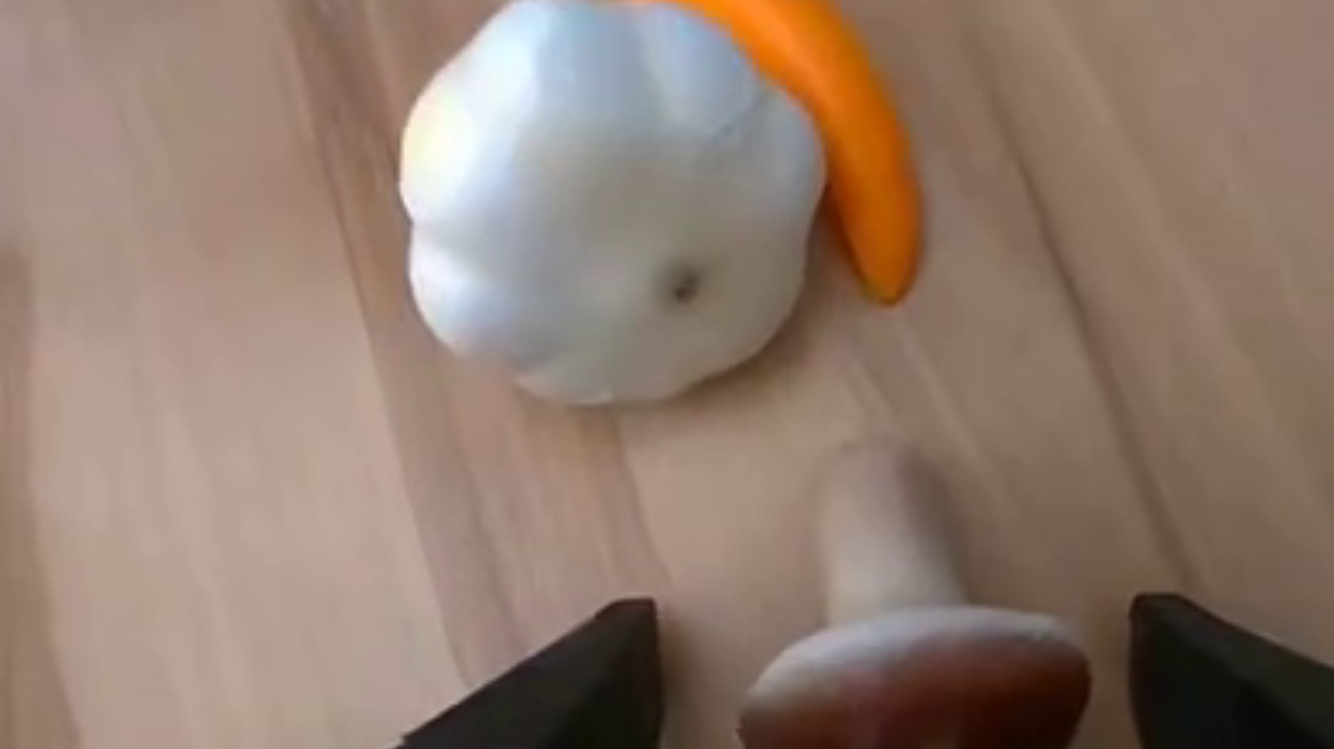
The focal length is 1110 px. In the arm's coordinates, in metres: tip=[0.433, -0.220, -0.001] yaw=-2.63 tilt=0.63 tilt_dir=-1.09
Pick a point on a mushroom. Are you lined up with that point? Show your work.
Mushroom: pixel (911, 658)
Going straight down, the gripper lands at: (898, 672)
Gap right in the picture ≈ -0.002 m
Gap up in the picture ≈ -0.002 m
Picture right, in the arm's axes = (cos(yaw), sin(yaw)) = (cos(-2.63), sin(-2.63)) = (-0.872, -0.490)
Picture up, in the arm's axes = (-sin(yaw), cos(yaw)) = (0.490, -0.872)
Move = gap right × picture right + gap up × picture up = -0.002 × (-0.872, -0.490) + (-0.002) × (0.490, -0.872) = (0.001, 0.003) m
Goal = tip + move = (0.433, -0.220) + (0.001, 0.003) = (0.434, -0.217) m
Length of the move = √(0.001² + 0.003²) = 0.003 m
Lined up (within 0.02 m)? 0.003 < 0.02, so yes
